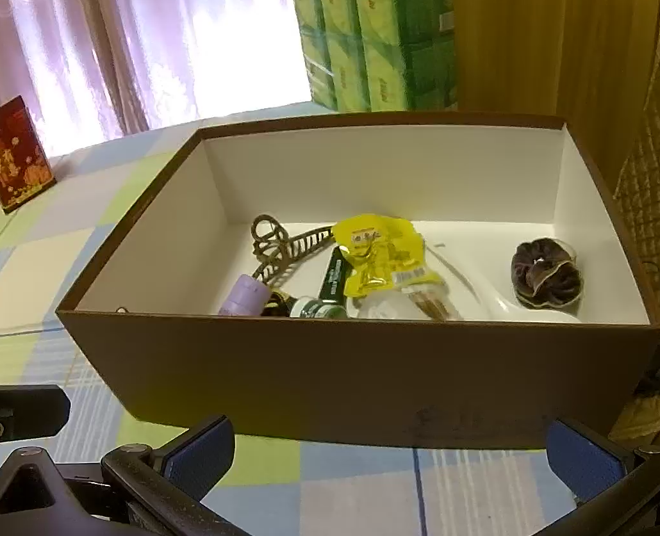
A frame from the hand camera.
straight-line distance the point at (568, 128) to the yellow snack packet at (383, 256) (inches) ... 7.8
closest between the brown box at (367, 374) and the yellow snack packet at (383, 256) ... brown box
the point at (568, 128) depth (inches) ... 14.3
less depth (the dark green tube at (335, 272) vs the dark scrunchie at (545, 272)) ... dark scrunchie
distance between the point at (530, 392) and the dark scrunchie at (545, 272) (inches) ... 5.0
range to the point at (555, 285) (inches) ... 13.2
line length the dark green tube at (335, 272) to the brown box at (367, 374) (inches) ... 6.9
